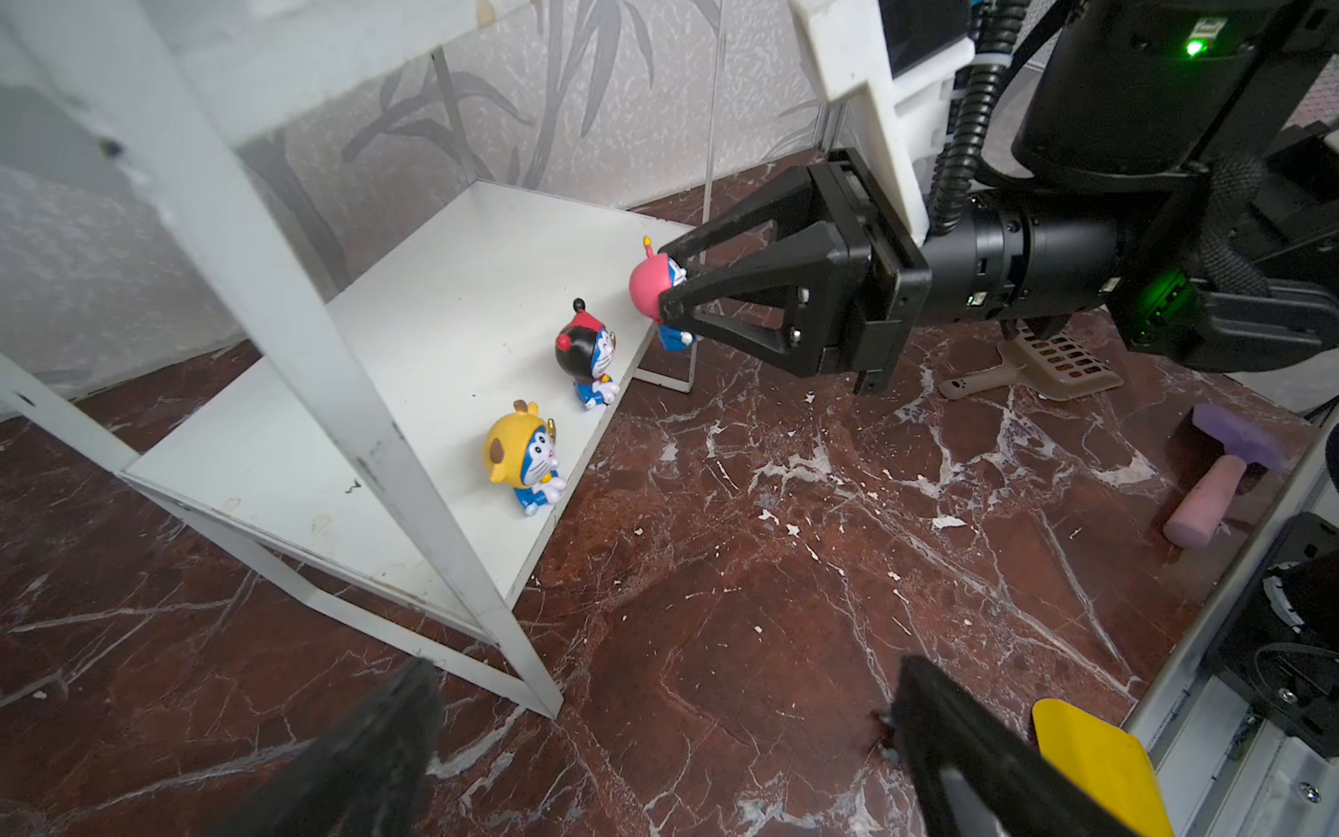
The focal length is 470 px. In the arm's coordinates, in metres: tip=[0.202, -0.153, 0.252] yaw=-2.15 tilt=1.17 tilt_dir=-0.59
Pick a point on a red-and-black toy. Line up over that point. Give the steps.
Red-and-black toy: at (583, 351)
Spot straight below the gripper: (654, 793)
Offset right in the picture ≈ -0.035 m
Offset up in the picture ≈ 0.143 m
Picture right, in the arm's axes = (cos(yaw), sin(yaw)) = (cos(-2.15), sin(-2.15)) = (-0.547, -0.837)
Picture up, in the arm's axes = (-sin(yaw), cos(yaw)) = (0.837, -0.547)
Move = offset right · picture right + offset up · picture up = -0.035 · (-0.547, -0.837) + 0.143 · (0.837, -0.547) = (0.139, -0.049) m
New position = tip + move = (0.202, -0.153) + (0.139, -0.049) = (0.341, -0.202) m
Distance to move = √(0.139² + (-0.049)²) = 0.147 m
Lined up before moving (within 0.02 m)? 0.147 ≥ 0.02, so no
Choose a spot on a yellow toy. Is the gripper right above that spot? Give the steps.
Yellow toy: at (522, 457)
Spot straight below the gripper: (654, 793)
Offset right in the picture ≈ -0.053 m
Offset up in the picture ≈ 0.087 m
Picture right, in the arm's axes = (cos(yaw), sin(yaw)) = (cos(-2.15), sin(-2.15)) = (-0.547, -0.837)
Picture up, in the arm's axes = (-sin(yaw), cos(yaw)) = (0.837, -0.547)
Move = offset right · picture right + offset up · picture up = -0.053 · (-0.547, -0.837) + 0.087 · (0.837, -0.547) = (0.102, -0.003) m
New position = tip + move = (0.202, -0.153) + (0.102, -0.003) = (0.304, -0.156) m
Distance to move = √(0.102² + (-0.003)²) = 0.102 m
Lined up (within 0.02 m)? 0.102 ≥ 0.02, so no
